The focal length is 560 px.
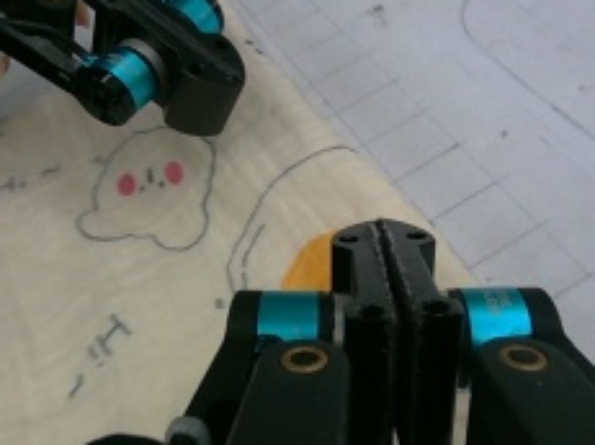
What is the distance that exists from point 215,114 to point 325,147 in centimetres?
4.5

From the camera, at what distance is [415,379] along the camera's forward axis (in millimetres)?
75

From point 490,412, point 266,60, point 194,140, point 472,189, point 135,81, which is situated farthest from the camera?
point 266,60

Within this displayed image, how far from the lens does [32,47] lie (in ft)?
0.44

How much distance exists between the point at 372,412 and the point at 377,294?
16mm

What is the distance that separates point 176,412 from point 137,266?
5.6cm

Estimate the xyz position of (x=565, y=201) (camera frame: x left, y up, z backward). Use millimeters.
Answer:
(-76, 6, -155)

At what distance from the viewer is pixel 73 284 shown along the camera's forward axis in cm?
18.5

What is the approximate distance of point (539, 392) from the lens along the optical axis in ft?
0.20

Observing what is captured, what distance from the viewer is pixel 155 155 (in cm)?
20.2

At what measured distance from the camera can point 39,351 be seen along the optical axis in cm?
17.3

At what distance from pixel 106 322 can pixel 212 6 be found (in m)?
0.10

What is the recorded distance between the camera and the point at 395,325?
7.8cm

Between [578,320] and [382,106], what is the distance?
0.318ft

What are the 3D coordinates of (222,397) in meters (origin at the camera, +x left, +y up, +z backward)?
(0.009, -0.022, -0.071)

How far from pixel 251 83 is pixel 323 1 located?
60mm

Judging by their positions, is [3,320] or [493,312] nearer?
[493,312]

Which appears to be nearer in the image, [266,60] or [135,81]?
[135,81]

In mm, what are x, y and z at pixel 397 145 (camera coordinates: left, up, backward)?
(-33, 25, -184)

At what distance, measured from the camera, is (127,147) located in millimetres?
208

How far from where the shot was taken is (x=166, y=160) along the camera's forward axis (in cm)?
19.9

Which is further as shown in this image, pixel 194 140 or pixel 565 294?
pixel 194 140

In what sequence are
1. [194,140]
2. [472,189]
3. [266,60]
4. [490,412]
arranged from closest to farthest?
[490,412], [472,189], [194,140], [266,60]
